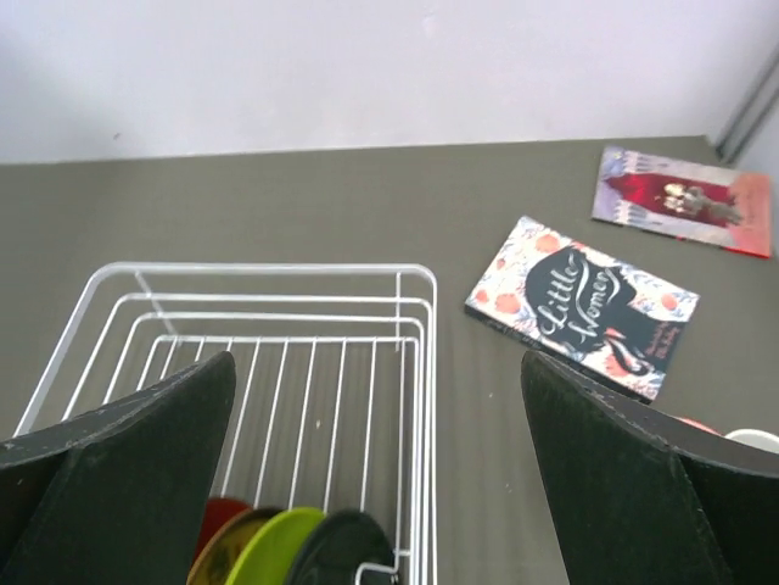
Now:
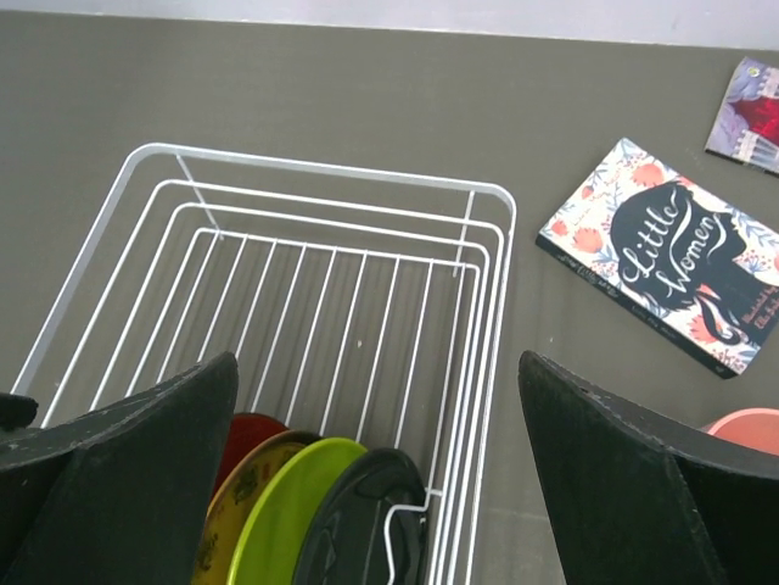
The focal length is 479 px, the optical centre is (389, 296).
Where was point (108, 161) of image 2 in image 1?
[67, 286]
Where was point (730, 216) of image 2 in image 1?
[619, 268]
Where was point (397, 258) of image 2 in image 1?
[343, 341]
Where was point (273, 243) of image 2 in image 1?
[228, 342]
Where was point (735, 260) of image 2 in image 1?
[630, 304]
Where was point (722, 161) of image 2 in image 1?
[606, 226]
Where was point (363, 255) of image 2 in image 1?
[312, 342]
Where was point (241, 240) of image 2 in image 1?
[198, 344]
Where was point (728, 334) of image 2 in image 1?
[637, 367]
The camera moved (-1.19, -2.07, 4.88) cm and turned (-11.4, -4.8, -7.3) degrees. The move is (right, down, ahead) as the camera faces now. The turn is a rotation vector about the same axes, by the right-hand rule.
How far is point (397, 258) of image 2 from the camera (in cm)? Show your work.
Same point in image 1: (343, 341)
Lens distortion: small
With the camera's turn undone = (343, 341) rotated by (11.4, 4.8, 7.3) degrees = (384, 242)
Shift in y = 242 - 258 = -16 px
Pixels from centre = 242 - 296 = -54 px
Depth = (focal length * move down - pixels from centre * move ahead) / shift = (479 * (-2.07) - (-54) * 4.88) / (-16) = (-991.53 - (-263.52)) / (-16) = -728.01 / (-16) = 45.5 cm
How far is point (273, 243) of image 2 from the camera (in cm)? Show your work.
Same point in image 1: (228, 342)
Lens distortion: small
With the camera's turn undone = (228, 342) rotated by (11.4, 4.8, 7.3) degrees = (273, 229)
Shift in y = 229 - 243 = -14 px
Pixels from centre = 229 - 296 = -67 px
Depth = (focal length * move down - pixels from centre * move ahead) / shift = (479 * (-2.07) - (-67) * 4.88) / (-14) = (-991.53 - (-326.96)) / (-14) = -664.57 / (-14) = 47.5 cm
